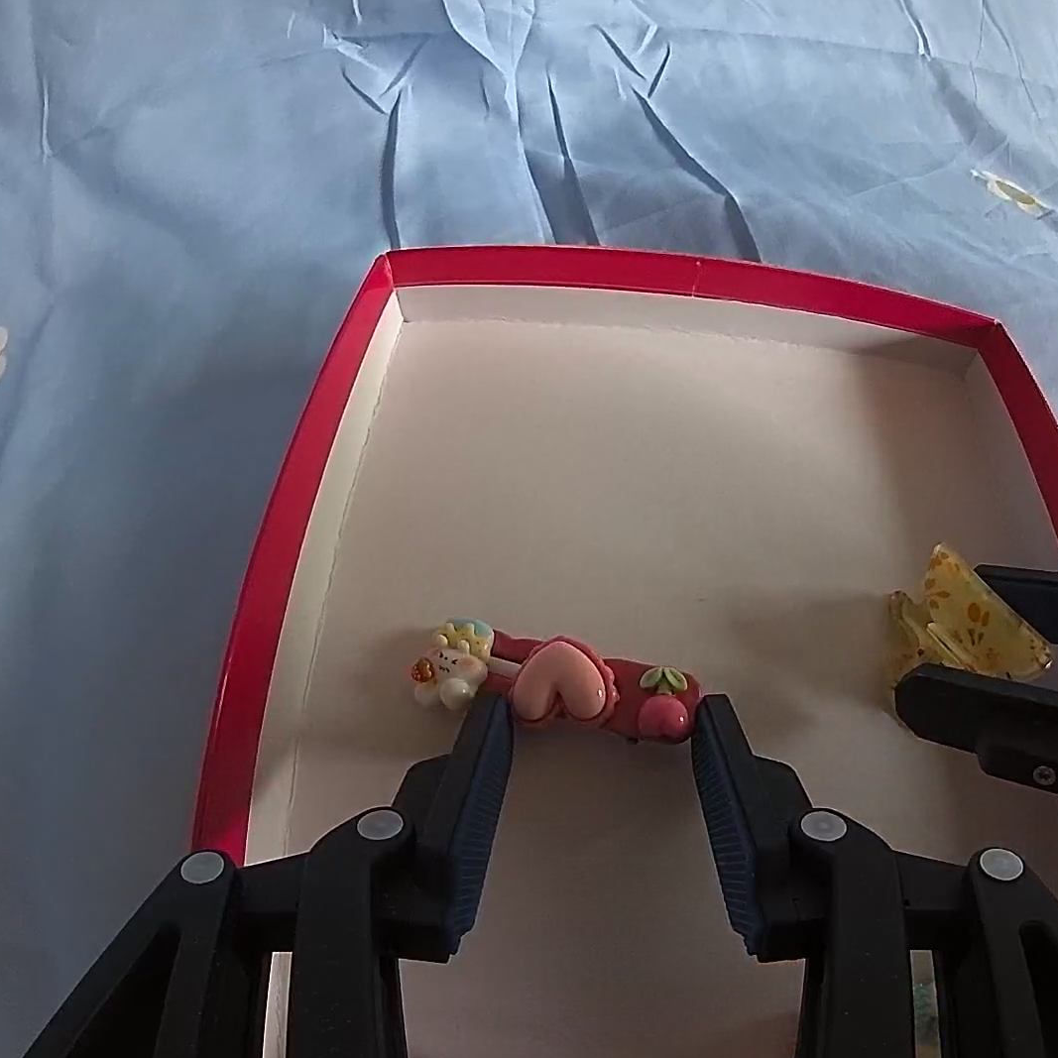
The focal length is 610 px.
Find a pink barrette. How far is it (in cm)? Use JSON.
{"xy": [548, 680], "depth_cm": 11.9}
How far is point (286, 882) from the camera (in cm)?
6.8
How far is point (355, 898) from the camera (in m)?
0.062
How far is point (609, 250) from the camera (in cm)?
16.6
